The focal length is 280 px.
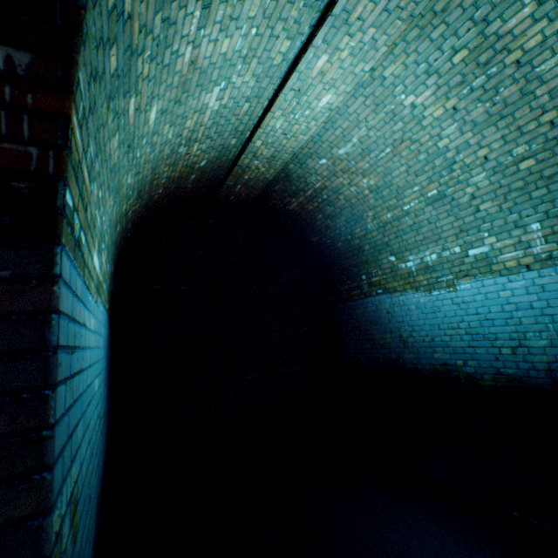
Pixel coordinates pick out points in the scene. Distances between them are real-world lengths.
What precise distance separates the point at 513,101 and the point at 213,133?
3.55 metres

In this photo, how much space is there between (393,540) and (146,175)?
448 cm

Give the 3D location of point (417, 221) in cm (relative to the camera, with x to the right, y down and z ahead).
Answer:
(226, -94, 457)

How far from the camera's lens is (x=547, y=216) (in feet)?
10.7

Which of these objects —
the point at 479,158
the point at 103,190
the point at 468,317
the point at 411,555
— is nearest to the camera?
the point at 103,190

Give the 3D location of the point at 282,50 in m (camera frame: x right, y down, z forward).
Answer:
(0.03, -2.39, 2.91)

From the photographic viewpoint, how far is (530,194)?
3.36 meters

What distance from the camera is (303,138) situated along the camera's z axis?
4.21 m

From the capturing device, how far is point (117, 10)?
118 cm

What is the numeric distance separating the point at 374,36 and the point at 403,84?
81 cm

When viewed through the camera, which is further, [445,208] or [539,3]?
[445,208]

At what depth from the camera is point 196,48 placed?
88.5 inches

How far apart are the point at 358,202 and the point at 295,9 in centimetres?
314

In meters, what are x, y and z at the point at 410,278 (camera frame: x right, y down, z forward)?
(2.29, -0.01, 4.86)

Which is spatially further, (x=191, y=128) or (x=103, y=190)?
(x=191, y=128)

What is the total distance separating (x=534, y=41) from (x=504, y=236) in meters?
2.04

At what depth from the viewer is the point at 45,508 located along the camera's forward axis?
0.64m

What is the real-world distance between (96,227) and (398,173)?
4.26 meters

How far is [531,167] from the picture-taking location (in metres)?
3.28

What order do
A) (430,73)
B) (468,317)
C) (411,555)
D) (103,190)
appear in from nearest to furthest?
(103,190) < (411,555) < (430,73) < (468,317)

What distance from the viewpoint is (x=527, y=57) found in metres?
2.81

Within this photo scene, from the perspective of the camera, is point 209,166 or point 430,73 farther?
point 209,166

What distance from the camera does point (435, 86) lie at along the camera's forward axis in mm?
3322
